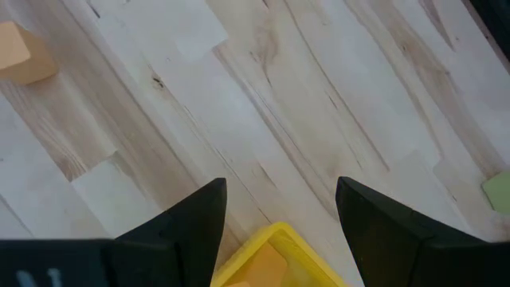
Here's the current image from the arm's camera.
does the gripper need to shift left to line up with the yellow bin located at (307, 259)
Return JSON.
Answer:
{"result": false}
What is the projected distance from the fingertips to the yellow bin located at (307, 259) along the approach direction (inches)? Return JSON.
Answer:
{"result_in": 1.5}
